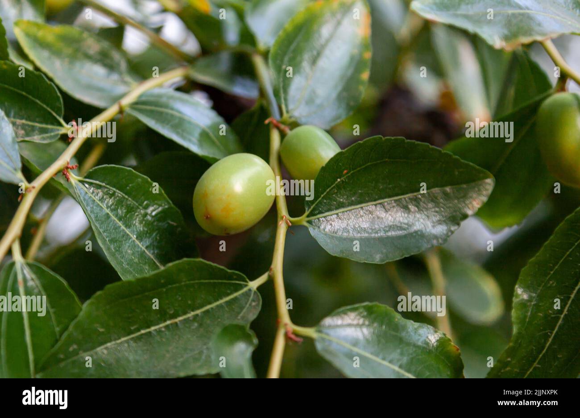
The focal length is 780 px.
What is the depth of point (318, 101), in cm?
24.4
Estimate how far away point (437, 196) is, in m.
0.205
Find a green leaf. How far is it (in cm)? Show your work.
Position in the image: (155, 329)
Edges: (42, 366), (254, 287)
Span in the image = √((254 − 42)² + (366 − 287)²) = 226 px
Physical span ≈ 5.5 cm
Depth = focal length × physical span / span in the image = 780 × 5.5 / 226 = 19.0 cm
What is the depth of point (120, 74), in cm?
26.0
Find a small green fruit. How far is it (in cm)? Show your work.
Position in the image: (233, 194)
Edges: (202, 227), (264, 161)
Span in the image = √((264 − 202)² + (227 − 161)²) = 91 px
Physical span ≈ 2.4 cm
Depth = focal length × physical span / span in the image = 780 × 2.4 / 91 = 20.6 cm
